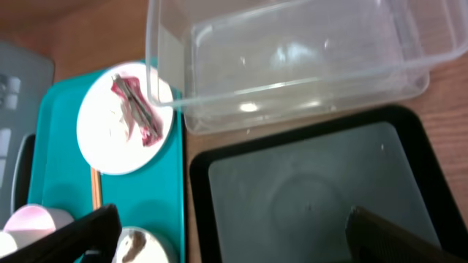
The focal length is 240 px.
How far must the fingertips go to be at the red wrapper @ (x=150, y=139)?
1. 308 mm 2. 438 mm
1

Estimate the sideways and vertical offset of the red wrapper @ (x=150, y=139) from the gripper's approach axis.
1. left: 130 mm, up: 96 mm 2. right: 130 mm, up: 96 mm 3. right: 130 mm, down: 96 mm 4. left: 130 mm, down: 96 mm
4

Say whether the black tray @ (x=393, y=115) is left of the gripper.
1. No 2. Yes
1

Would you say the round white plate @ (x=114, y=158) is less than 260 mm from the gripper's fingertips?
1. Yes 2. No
2

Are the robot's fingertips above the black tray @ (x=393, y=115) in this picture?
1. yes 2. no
2

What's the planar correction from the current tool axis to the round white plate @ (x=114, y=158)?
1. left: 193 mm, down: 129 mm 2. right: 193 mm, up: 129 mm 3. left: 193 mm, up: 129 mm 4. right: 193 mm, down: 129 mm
1

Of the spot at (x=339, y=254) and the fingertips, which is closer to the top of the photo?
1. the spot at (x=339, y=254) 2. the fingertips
2

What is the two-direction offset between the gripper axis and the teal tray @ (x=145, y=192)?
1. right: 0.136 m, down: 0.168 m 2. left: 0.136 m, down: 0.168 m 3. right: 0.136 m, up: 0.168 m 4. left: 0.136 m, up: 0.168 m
2

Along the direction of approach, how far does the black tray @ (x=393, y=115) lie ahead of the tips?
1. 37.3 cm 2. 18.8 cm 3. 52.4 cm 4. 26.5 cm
2

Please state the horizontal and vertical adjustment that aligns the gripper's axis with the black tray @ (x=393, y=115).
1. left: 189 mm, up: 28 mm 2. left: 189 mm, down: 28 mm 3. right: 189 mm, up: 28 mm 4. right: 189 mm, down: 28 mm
4

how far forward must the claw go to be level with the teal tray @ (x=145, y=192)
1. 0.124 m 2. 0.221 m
2

